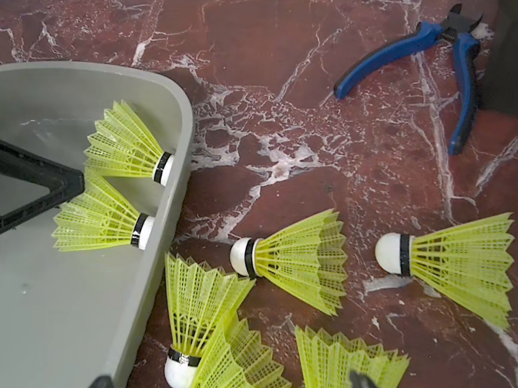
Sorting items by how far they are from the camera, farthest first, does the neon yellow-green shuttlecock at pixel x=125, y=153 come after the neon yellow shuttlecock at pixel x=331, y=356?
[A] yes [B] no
B
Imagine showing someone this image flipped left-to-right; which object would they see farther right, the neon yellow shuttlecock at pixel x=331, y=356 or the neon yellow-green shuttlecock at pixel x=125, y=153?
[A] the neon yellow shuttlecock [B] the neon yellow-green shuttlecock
B
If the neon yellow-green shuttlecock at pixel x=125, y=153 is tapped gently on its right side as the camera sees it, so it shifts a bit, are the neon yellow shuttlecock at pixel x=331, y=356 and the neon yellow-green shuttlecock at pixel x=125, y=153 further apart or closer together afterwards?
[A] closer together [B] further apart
B
